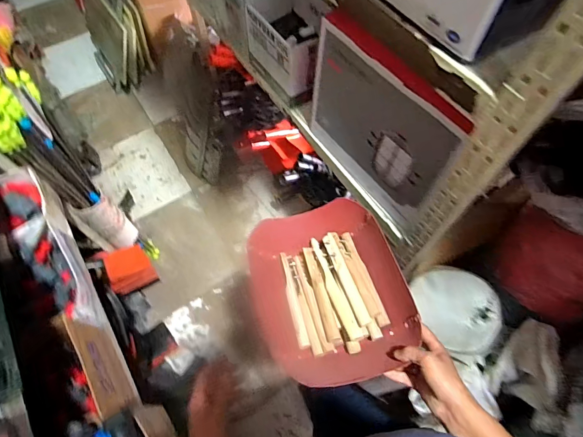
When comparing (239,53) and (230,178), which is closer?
(239,53)

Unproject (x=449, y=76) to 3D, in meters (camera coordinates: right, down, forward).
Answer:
(0.205, -0.186, 0.473)

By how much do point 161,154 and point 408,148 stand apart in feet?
5.253

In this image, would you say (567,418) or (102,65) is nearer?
(567,418)

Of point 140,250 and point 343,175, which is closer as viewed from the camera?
point 343,175

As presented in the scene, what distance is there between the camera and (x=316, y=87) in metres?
0.809

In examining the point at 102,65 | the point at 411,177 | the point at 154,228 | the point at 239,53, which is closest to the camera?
the point at 411,177

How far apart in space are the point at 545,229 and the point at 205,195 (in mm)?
1436

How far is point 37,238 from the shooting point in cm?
87.6

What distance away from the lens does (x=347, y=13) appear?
1.944 ft

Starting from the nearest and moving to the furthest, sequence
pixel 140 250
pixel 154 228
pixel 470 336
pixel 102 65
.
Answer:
pixel 470 336 < pixel 140 250 < pixel 154 228 < pixel 102 65

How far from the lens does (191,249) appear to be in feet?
5.536

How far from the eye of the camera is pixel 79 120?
2043 millimetres

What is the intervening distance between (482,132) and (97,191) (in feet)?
3.791

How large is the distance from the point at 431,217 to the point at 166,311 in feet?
4.227

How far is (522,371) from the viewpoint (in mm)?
886

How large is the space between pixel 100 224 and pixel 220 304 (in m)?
0.599

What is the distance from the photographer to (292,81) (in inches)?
35.79

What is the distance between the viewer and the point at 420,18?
462mm

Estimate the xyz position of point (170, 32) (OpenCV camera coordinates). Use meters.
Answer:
(-0.615, -0.947, 1.807)

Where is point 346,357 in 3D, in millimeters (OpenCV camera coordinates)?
(89, 225, 597)

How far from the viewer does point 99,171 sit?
1.881 m

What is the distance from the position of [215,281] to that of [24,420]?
1.166m
